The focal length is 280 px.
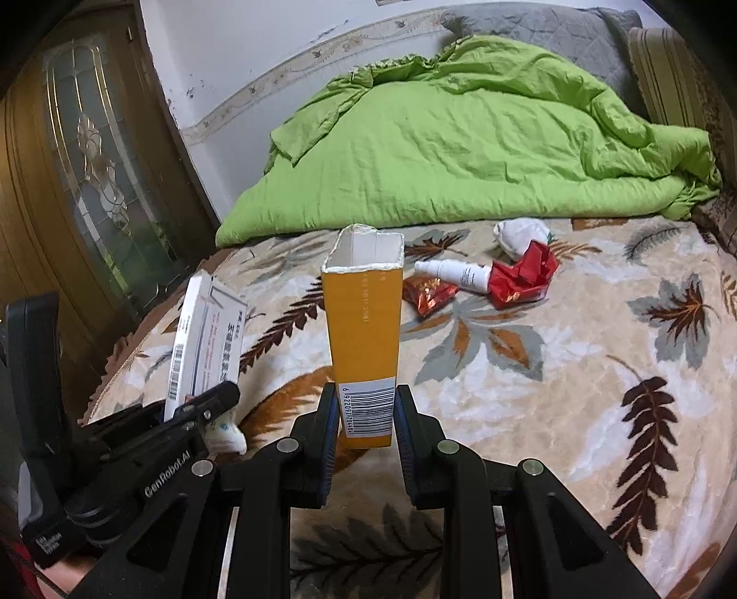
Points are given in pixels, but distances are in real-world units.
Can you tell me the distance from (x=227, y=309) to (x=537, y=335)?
257mm

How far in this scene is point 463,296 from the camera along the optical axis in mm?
292

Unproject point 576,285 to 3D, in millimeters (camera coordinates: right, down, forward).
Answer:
(227, -35, 238)

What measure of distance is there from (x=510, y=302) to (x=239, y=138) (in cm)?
116.6

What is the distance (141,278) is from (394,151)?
94.6 cm

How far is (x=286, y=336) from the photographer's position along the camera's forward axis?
0.323 meters

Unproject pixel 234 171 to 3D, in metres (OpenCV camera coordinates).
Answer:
(-0.557, -0.635, 1.015)

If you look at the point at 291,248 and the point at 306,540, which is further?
the point at 291,248

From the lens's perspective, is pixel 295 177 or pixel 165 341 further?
pixel 295 177

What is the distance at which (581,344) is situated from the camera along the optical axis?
0.188 m

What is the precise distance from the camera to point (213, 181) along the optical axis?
1035mm

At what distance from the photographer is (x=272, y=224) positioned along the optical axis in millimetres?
608

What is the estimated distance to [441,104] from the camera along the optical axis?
48.9 cm

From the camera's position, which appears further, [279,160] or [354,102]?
[279,160]

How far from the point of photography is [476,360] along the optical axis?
0.731 ft

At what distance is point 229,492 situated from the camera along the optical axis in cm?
6.2

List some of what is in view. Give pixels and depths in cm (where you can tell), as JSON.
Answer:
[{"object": "rumpled green quilt", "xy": [461, 138], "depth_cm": 45.2}, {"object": "leaf-patterned plush blanket", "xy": [576, 369], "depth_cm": 17.3}, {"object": "decorative glass panel", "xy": [92, 152]}]

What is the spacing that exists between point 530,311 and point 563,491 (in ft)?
0.746
